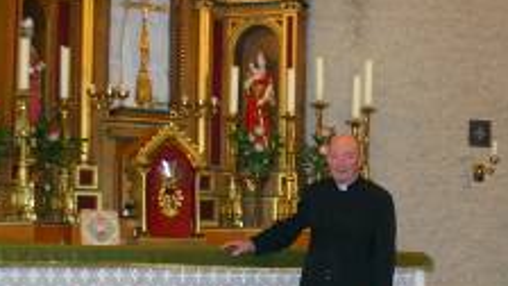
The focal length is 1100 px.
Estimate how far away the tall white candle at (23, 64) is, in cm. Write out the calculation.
Edge pixels: (24, 36), (23, 92)
Physical size: about 37.1 cm
Apparent size = sqrt((24 - 23)^2 + (92 - 36)^2) = 56 px
Depth = focal length * physical size / apparent size = 1100 * 37.1 / 56 = 728.8 cm
